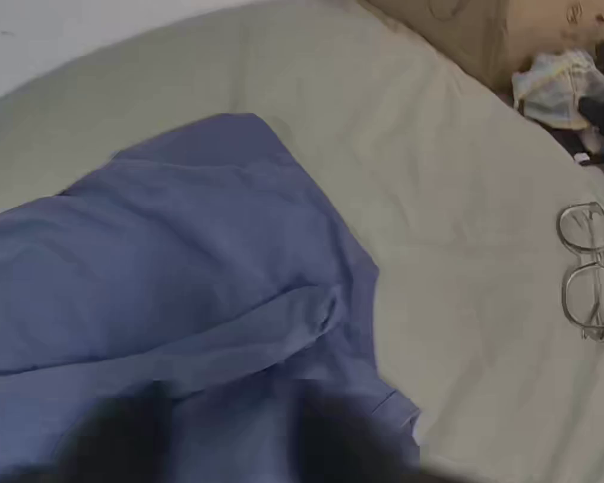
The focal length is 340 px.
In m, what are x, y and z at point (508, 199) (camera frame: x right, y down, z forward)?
(0.207, -0.041, 0.298)

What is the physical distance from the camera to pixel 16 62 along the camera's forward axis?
610 millimetres

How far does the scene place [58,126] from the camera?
0.450m

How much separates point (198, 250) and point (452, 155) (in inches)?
10.74

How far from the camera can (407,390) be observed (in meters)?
0.208

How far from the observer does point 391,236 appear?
279mm

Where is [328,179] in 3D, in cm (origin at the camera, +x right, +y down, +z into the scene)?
(2.6, -5.9, 32.0)

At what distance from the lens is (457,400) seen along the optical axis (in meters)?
0.201

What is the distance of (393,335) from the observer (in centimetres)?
23.0

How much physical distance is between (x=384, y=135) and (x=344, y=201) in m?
0.109

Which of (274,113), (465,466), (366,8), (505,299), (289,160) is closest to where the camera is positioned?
(465,466)

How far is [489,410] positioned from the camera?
19.5cm

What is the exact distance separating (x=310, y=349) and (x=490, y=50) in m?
0.472

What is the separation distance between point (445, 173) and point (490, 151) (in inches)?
3.12

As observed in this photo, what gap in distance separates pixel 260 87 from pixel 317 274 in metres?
0.305

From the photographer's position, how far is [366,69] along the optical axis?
448mm

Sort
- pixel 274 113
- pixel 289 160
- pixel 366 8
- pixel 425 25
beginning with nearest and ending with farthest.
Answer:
1. pixel 289 160
2. pixel 274 113
3. pixel 425 25
4. pixel 366 8

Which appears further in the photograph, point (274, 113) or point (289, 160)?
point (274, 113)

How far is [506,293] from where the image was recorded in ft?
0.799

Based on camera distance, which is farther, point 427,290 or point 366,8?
point 366,8

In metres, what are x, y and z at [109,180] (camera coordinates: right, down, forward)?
(-0.192, -0.063, 0.298)

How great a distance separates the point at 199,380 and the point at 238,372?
0.025m

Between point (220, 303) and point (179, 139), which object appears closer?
point (220, 303)
